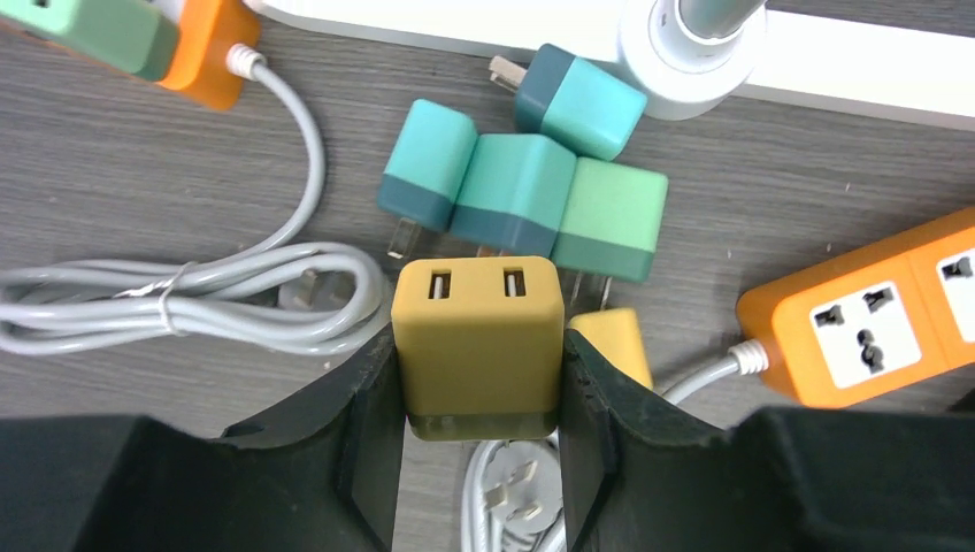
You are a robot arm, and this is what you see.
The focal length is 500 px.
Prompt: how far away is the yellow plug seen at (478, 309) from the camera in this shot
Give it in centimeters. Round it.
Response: 11cm.

